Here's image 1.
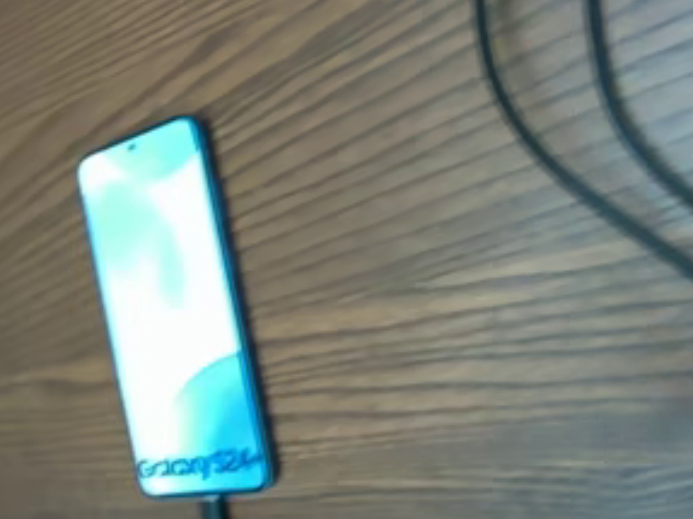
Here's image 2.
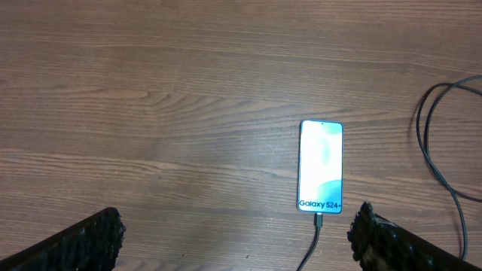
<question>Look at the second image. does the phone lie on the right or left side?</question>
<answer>right</answer>
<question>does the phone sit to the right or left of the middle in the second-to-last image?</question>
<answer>left</answer>
